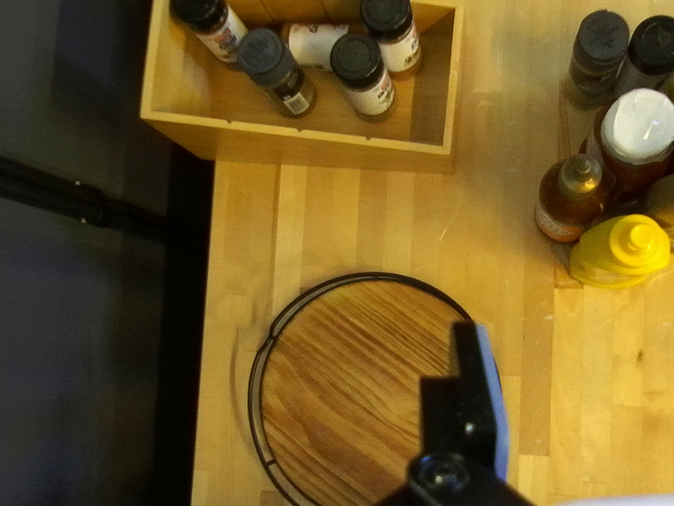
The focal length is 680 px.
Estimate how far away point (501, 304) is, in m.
0.662
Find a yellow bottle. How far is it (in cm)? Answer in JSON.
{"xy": [621, 250], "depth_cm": 51.7}
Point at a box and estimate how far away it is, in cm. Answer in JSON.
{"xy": [191, 90], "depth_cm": 66.5}
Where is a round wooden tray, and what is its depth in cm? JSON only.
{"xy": [358, 339], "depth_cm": 65.4}
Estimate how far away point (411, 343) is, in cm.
64.7
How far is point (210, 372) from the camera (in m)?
0.700
